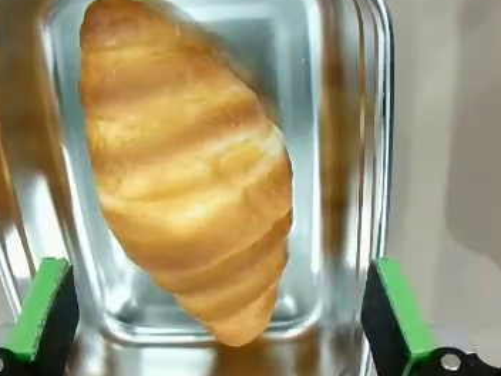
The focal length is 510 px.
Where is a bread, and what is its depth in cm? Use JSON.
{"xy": [182, 165], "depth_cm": 15.6}
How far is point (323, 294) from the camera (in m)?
0.209
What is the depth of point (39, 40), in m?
0.181
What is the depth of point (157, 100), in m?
0.156
